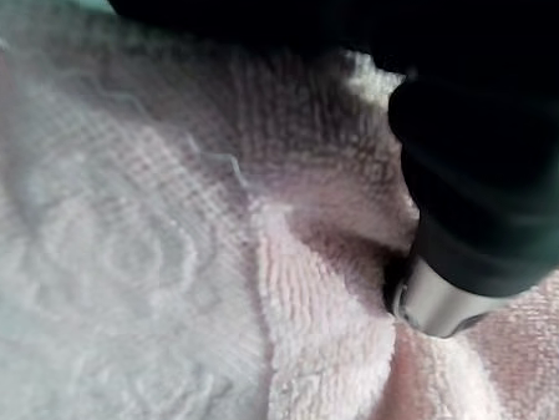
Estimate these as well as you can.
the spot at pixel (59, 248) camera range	12 cm
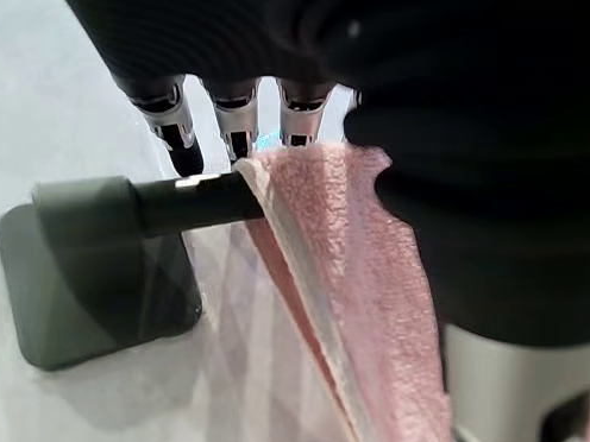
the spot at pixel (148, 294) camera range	15 cm
